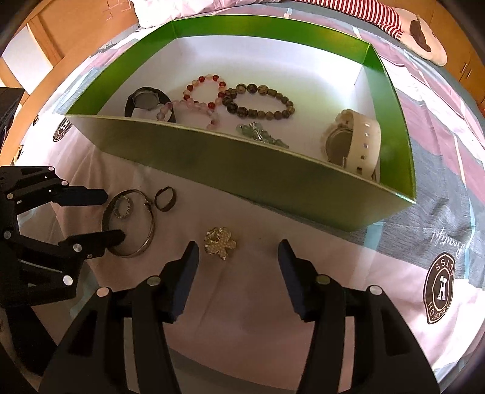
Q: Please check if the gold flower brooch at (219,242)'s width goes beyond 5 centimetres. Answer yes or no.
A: no
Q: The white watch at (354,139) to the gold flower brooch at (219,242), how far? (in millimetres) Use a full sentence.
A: Between the white watch at (354,139) and the gold flower brooch at (219,242), the distance is 110 millimetres.
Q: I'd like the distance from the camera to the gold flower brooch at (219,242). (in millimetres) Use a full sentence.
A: Seen from the camera, the gold flower brooch at (219,242) lies at a depth of 129 millimetres.
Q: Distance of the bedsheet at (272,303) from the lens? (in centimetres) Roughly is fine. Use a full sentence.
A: The bedsheet at (272,303) appears at a camera distance of 11 centimetres.
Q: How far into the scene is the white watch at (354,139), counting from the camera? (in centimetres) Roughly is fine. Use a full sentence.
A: In this image, the depth of the white watch at (354,139) is roughly 9 centimetres.
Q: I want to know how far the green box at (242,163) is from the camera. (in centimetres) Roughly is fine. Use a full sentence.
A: In camera coordinates, the green box at (242,163) has a depth of 9 centimetres.
